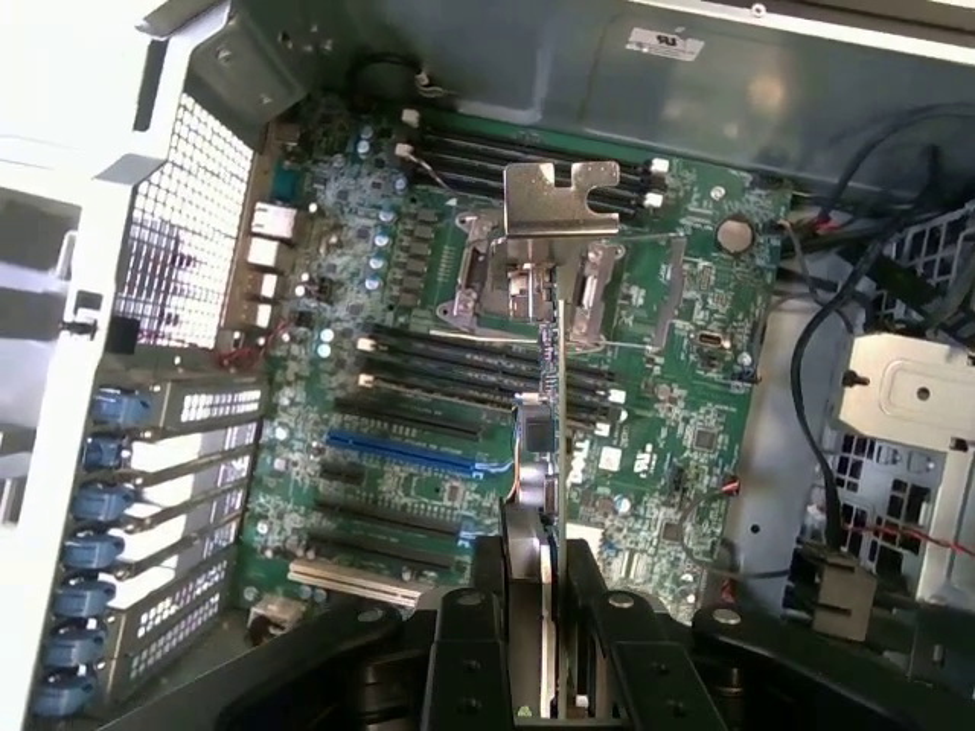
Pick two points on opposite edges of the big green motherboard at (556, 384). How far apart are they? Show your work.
Real size ≈ 28.7 cm
Edge pixels: (270, 349), (746, 408)
Size in pixels = √((746 - 270)² + (408 - 349)²) = 480 px
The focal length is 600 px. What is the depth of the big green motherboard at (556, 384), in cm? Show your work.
Distance from the camera = focal length · real size / size in pixels = 600 · 28.7 / 480 = 35.9 cm
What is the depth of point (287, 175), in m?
0.357
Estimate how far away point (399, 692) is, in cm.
9.5
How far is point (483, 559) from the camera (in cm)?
13.2
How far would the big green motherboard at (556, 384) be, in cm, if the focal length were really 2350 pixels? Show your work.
Distance from the camera = focal length · real size / size in pixels = 2350 · 28.7 / 480 = 140.5 cm
